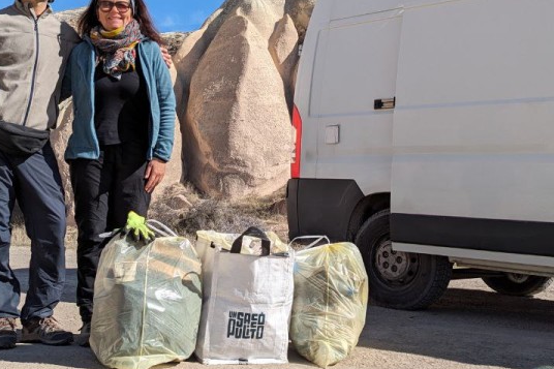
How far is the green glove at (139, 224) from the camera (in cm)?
419.9
